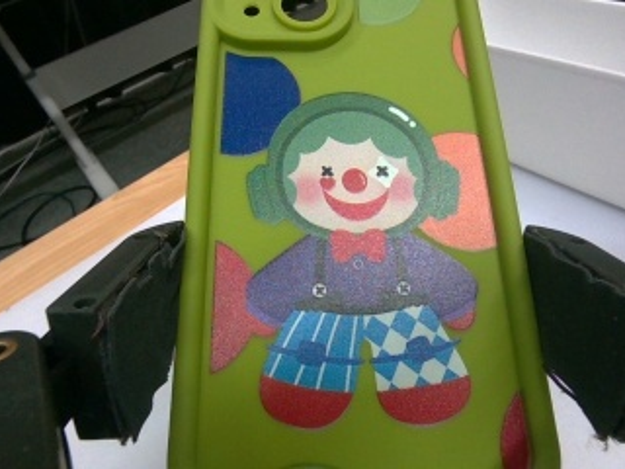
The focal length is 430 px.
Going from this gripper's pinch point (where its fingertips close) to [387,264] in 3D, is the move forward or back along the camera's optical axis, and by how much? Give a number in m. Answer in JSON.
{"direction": "back", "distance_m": 0.028}

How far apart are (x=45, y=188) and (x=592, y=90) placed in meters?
1.790

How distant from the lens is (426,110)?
0.096 meters

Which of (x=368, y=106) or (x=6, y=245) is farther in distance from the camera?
(x=6, y=245)

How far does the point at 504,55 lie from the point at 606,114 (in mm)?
73

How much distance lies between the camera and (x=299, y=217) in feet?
0.289

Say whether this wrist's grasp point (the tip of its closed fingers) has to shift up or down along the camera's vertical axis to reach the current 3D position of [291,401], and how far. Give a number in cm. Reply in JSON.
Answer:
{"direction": "down", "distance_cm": 2.3}

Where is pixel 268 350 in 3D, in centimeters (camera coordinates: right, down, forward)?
(-0.8, 2.2, 8.0)

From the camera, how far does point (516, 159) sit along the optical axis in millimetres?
327

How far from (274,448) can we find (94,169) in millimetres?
1707

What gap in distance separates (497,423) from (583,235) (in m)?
0.250

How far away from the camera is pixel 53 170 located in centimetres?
167.3

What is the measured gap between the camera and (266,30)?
0.326 feet

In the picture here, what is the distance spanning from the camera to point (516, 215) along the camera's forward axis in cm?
8.8

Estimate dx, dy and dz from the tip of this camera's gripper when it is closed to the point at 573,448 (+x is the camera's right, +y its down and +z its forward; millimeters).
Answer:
(115, 95, 88)

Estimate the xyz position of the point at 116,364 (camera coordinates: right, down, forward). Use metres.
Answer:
(-0.030, 0.020, 0.065)

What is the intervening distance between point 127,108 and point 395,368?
2122 mm

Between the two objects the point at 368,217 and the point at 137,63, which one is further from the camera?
the point at 137,63

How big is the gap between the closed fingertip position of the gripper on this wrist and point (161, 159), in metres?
1.634

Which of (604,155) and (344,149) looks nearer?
(344,149)

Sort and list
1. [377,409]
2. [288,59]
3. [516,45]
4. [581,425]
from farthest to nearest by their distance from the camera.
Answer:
[516,45], [581,425], [288,59], [377,409]

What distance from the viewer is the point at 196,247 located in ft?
0.279

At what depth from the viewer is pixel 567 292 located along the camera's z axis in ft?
0.248

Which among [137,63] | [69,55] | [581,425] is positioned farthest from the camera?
[137,63]

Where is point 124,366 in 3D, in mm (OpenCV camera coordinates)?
(-30, 21, 67)

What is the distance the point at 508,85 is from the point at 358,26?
9.14 inches

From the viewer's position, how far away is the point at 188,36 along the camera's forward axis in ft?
5.326
